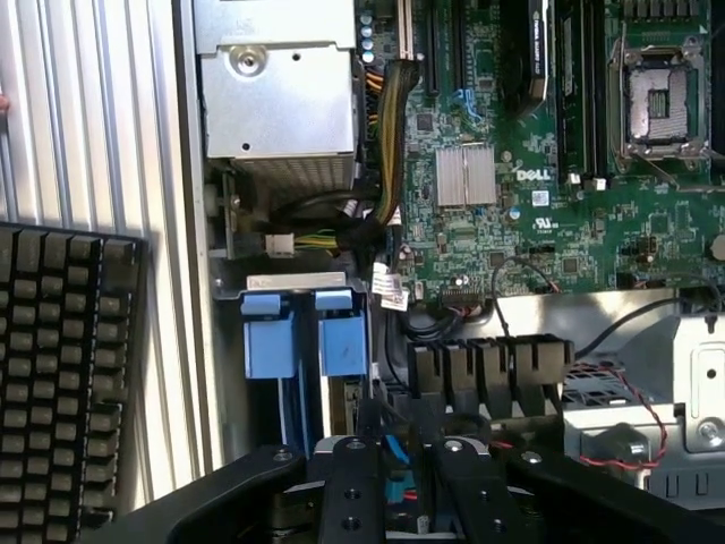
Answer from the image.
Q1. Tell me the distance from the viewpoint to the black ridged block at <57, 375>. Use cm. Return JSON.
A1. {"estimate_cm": 32.6}

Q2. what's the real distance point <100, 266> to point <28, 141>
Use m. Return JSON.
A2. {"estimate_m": 0.123}

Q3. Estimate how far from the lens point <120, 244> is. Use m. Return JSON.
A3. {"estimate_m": 0.322}

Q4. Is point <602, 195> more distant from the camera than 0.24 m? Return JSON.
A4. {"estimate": true}

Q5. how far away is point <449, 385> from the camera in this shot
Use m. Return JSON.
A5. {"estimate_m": 0.273}

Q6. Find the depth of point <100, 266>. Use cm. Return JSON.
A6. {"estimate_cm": 32.4}

